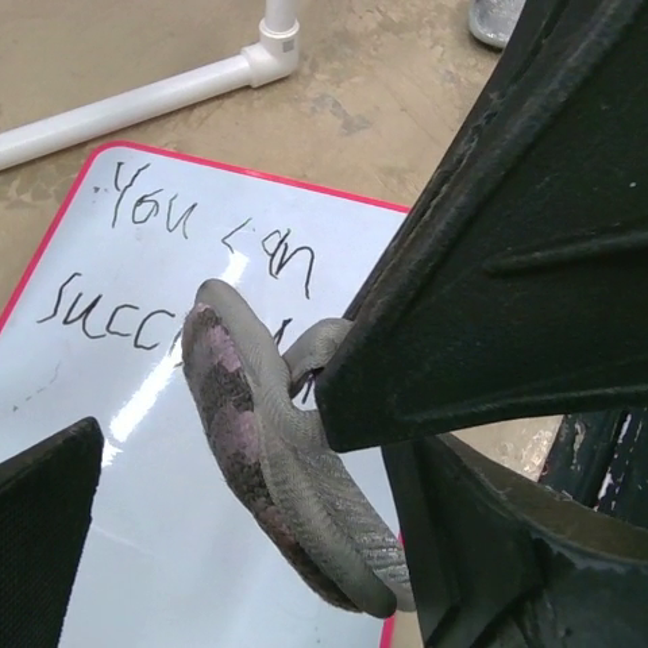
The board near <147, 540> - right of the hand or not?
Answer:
No
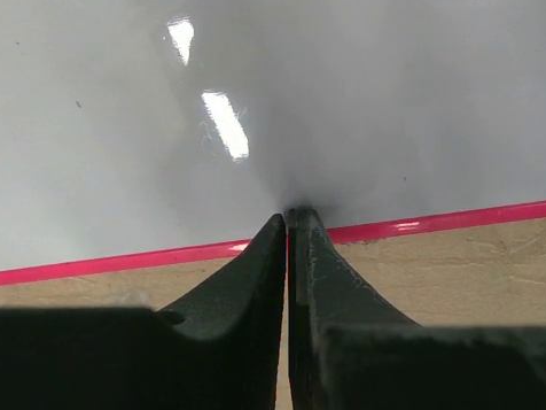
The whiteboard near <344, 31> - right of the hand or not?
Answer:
Yes
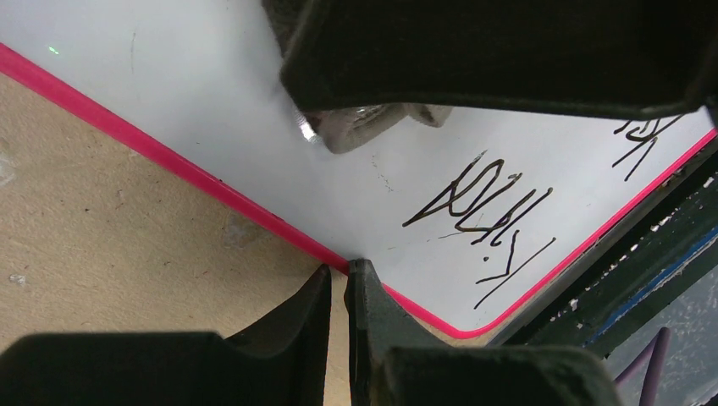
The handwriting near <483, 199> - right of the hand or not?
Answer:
Yes
